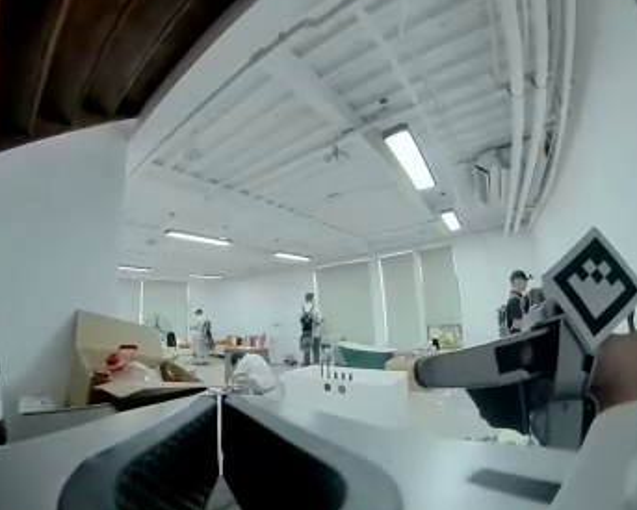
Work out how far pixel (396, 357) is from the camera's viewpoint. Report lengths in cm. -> 542.0 centimeters
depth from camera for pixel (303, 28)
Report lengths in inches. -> 44.2 inches
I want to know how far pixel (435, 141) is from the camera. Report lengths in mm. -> 2610 millimeters
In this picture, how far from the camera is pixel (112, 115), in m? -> 1.361 meters
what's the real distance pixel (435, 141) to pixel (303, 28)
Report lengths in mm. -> 1856 millimeters
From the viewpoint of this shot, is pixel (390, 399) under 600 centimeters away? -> yes
